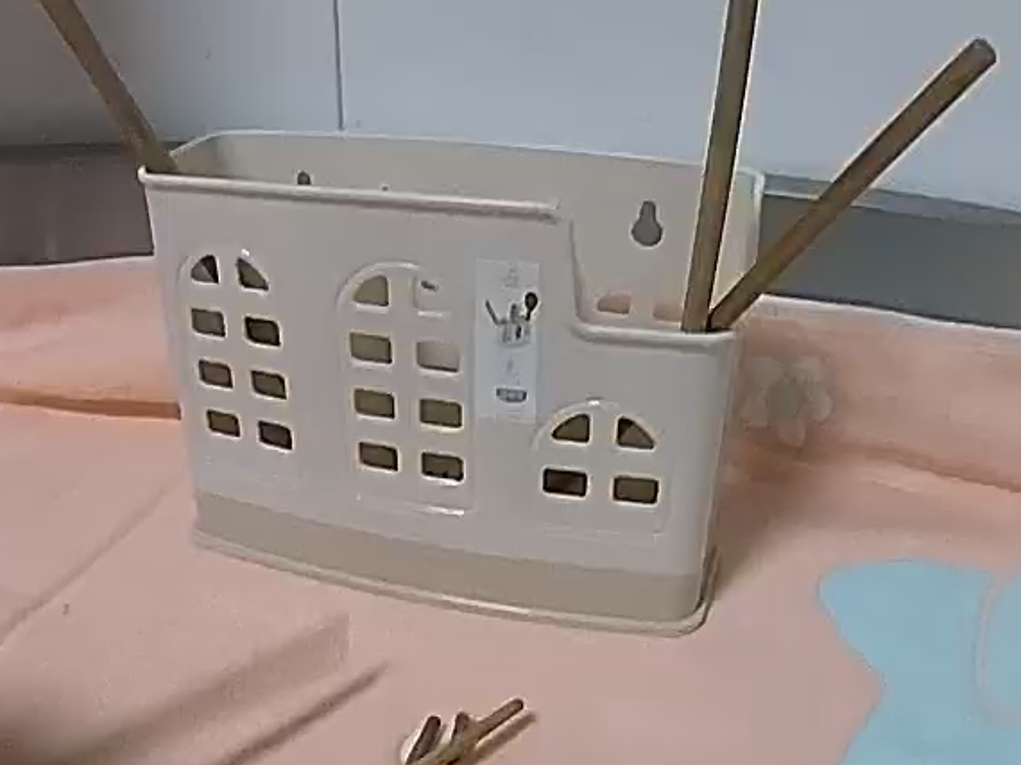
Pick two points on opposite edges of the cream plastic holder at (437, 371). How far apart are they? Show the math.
Physical size ≈ 15.7 cm
Opposite edges: (412, 593), (449, 142)
Size in pixels = √((449 - 412)² + (593 - 142)²) = 453 px
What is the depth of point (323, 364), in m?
0.347
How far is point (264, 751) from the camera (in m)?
0.323
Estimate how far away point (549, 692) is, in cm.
34.7
